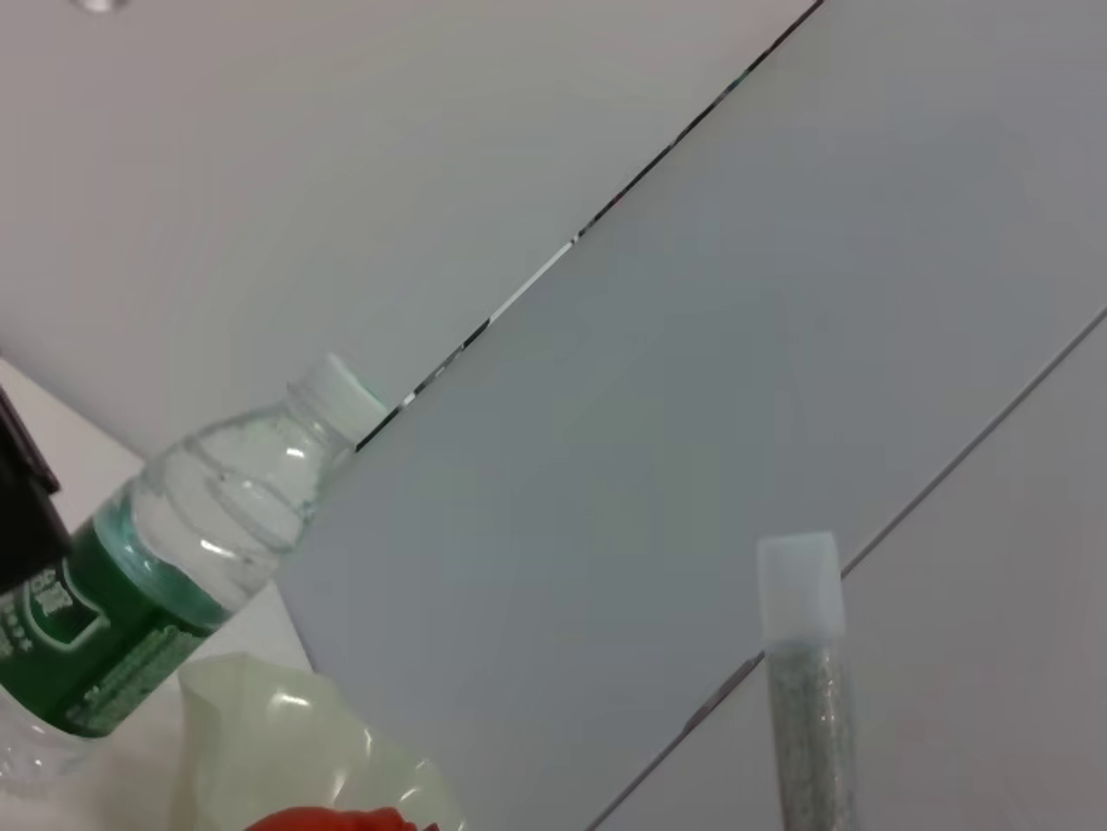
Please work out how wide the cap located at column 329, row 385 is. ~0.7 inches
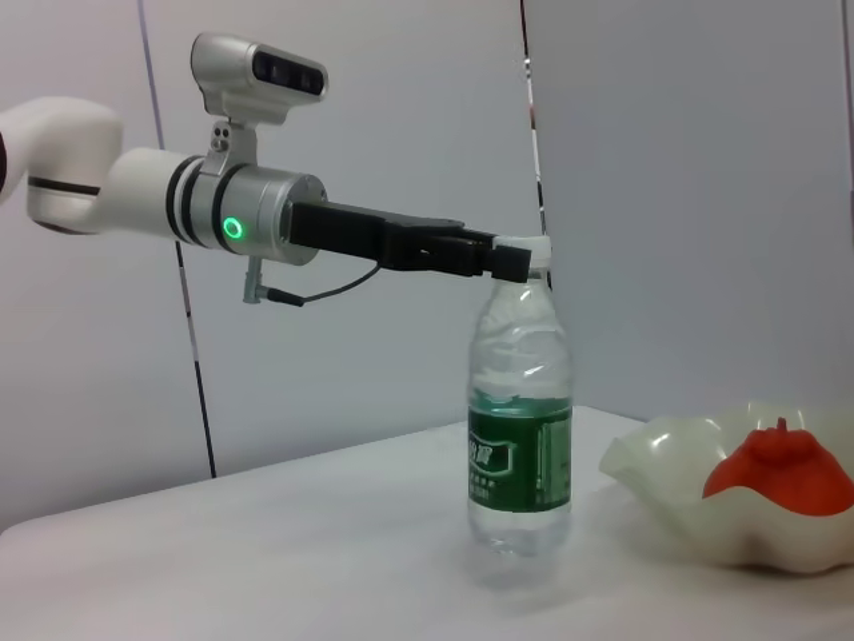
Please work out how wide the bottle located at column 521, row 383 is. ~2.3 inches
